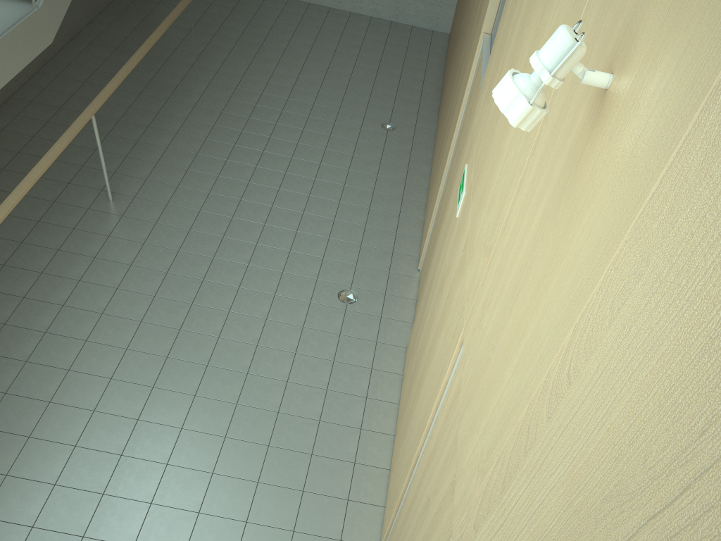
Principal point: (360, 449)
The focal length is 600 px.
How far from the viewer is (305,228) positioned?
5.95 metres

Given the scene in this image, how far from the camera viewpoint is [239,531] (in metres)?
3.97

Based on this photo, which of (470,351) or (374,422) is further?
(374,422)

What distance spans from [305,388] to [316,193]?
8.90 ft

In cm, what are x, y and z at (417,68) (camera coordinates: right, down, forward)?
(80, -535, 840)

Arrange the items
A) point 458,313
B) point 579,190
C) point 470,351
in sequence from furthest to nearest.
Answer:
1. point 458,313
2. point 470,351
3. point 579,190

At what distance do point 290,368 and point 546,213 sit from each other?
3.53 metres

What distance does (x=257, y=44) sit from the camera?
320 inches

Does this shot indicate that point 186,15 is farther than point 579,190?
Yes

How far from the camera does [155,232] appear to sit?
5591mm

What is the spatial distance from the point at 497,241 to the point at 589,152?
812mm

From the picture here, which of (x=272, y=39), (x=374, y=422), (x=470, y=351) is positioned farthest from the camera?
(x=272, y=39)

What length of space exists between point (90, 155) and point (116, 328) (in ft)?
8.37

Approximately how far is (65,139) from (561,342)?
5.07 m

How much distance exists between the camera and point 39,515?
3837 millimetres

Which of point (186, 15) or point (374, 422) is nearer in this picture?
point (374, 422)

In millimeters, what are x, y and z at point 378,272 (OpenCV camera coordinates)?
(171, -1686, 5711)

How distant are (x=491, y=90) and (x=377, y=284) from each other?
266cm

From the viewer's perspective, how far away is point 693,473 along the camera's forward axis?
656 mm

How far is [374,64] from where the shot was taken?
828 centimetres

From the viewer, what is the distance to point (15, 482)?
395 cm

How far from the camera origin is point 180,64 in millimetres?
7509

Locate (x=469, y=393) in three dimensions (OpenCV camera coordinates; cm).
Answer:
(37, -19, 200)
